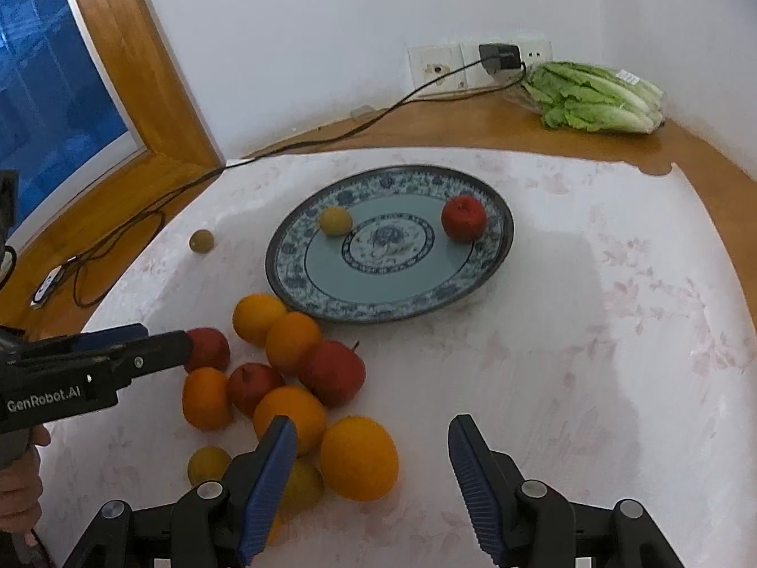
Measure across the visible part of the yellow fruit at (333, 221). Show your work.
True size ≈ 2.7 cm
Endpoints: (318, 221), (353, 221)
Size in the image = 353 − 318 = 35 px
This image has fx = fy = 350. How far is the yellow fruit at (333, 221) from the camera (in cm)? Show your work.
Depth = focal length × true size ÷ size in the image = 350 × 2.7 ÷ 35 = 27.0 cm
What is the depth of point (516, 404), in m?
0.16
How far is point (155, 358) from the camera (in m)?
0.15
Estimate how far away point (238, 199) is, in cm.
36.2
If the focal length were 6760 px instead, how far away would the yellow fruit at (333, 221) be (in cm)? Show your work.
Depth = focal length × true size ÷ size in the image = 6760 × 2.7 ÷ 35 = 521.5 cm
